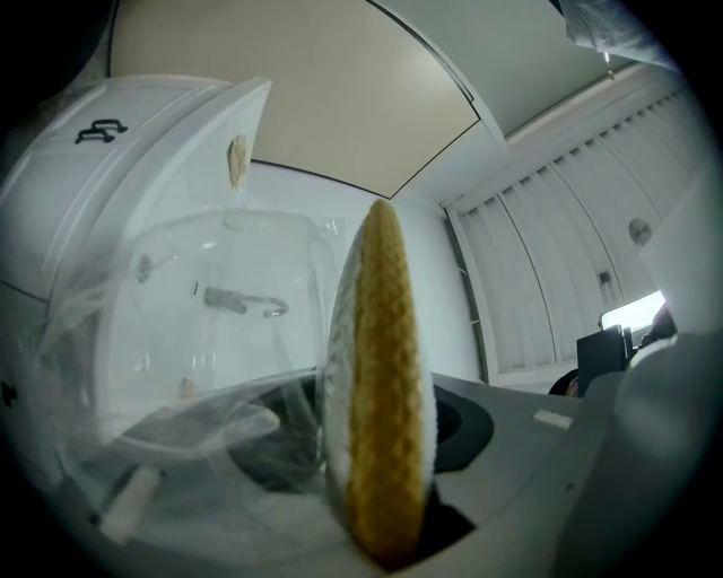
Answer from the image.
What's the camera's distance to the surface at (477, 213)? The surface at (477, 213) has a depth from the camera of 1.65 metres.
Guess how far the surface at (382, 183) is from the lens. Measured from the camera, the surface at (382, 183) is 1.11 metres away.
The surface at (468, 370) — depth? The surface at (468, 370) has a depth from the camera of 1.20 metres.
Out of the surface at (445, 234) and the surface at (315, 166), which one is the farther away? Of the surface at (445, 234) and the surface at (315, 166), the more distant from the viewpoint is the surface at (445, 234).
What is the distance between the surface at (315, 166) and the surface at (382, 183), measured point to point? The real-world distance between the surface at (315, 166) and the surface at (382, 183) is approximately 0.49 metres.
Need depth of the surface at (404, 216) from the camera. The surface at (404, 216) lies at roughly 1.35 metres from the camera.
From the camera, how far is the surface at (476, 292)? Looking through the camera, the surface at (476, 292) is about 1.49 metres away.
